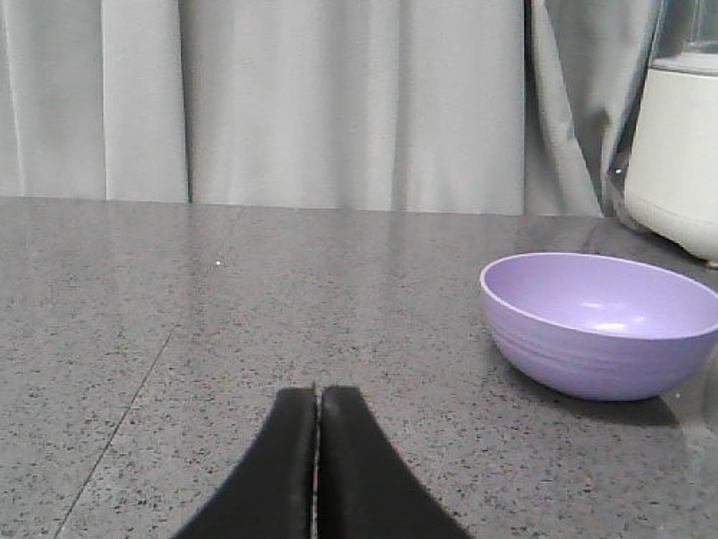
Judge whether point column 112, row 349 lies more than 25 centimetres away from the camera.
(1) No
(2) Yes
2
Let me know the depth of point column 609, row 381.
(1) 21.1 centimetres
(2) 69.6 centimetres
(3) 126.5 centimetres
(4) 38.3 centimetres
4
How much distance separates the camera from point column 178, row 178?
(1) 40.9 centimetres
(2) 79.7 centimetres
2
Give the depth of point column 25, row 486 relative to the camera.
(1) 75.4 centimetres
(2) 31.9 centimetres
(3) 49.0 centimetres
2
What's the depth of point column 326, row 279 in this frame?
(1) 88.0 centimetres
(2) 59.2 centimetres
2
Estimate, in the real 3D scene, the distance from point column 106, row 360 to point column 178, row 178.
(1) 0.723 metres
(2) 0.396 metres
2
